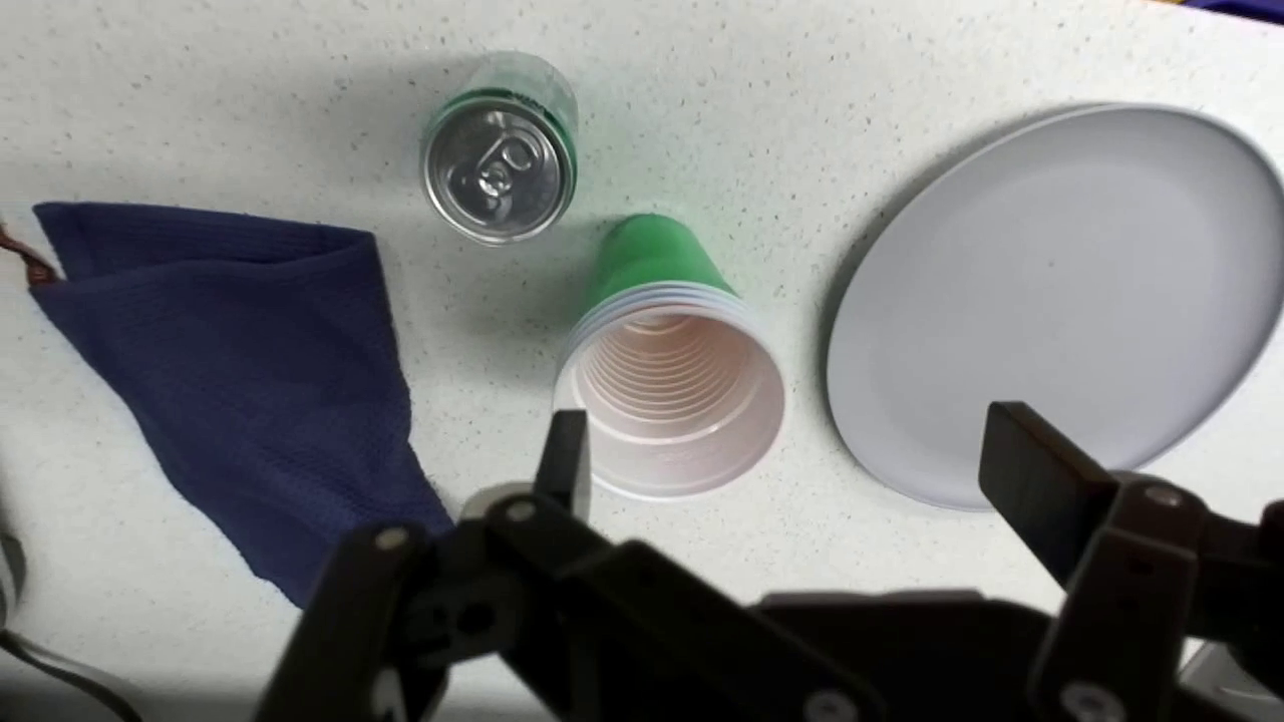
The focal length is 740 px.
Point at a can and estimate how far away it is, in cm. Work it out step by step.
Location: (497, 136)
Opposite edges: (422, 147), (574, 150)
Span in the image = √((574 − 422)² + (150 − 147)²) = 152 px
Actual span ≈ 5.3 cm
Depth = focal length × actual span ÷ span in the image = 740 × 5.3 ÷ 152 = 25.8 cm
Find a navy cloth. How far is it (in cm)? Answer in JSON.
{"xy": [221, 312], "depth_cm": 37.8}
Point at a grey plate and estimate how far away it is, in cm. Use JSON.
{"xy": [1067, 284], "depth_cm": 41.0}
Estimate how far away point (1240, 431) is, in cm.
47.7
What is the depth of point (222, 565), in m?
0.492
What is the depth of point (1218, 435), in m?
0.478
